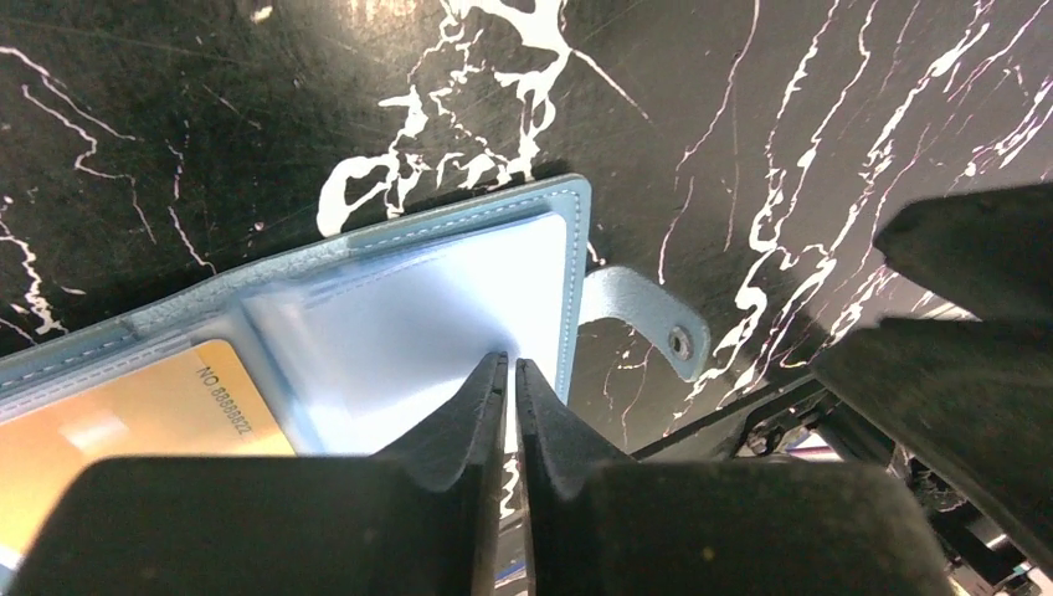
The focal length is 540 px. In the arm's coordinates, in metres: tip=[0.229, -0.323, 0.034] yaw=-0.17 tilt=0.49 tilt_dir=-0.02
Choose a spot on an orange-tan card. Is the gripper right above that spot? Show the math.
Orange-tan card: pixel (184, 409)
Spot straight below the gripper: (499, 354)
Error right in the picture ≈ -0.073 m
Error up in the picture ≈ 0.025 m (measured parallel to the ground, though from here the point appears below the landing spot)
Picture right, in the arm's axes = (cos(yaw), sin(yaw)) = (cos(-0.17), sin(-0.17)) = (0.986, -0.169)
Picture up, in the arm's axes = (-sin(yaw), cos(yaw)) = (0.169, 0.986)
Move = error right * picture right + error up * picture up = -0.073 * (0.986, -0.169) + 0.025 * (0.169, 0.986) = (-0.068, 0.037) m
New position = tip + move = (0.229, -0.323) + (-0.068, 0.037) = (0.161, -0.286) m
Length of the move = sqrt((-0.068)^2 + 0.037^2) = 0.077 m
Lined up (within 0.02 m)? 0.077 >= 0.02, so no
